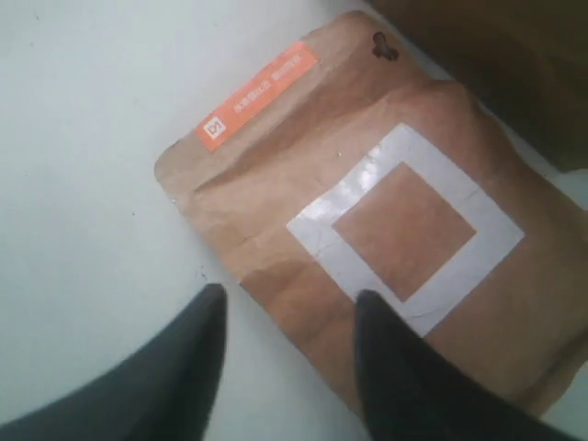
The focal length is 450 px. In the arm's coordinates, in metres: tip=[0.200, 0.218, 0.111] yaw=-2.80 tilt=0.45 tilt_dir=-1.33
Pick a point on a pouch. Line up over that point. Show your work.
Pouch: pixel (395, 210)
Where the gripper would land: (281, 297)
Error right in the picture ≈ 0.043 m
Error up in the picture ≈ 0.034 m
Picture right, in the arm's axes = (cos(yaw), sin(yaw)) = (cos(-2.80), sin(-2.80)) = (-0.942, -0.335)
Picture up, in the arm's axes = (-sin(yaw), cos(yaw)) = (0.335, -0.942)
Move = error right × picture right + error up × picture up = 0.043 × (-0.942, -0.335) + 0.034 × (0.335, -0.942) = (-0.029, -0.046) m
New position = tip + move = (0.200, 0.218) + (-0.029, -0.046) = (0.171, 0.172) m
Length of the move = √((-0.029)² + (-0.046)²) = 0.054 m
Lined up before moving (within 0.02 m)? 0.054 ≥ 0.02, so no
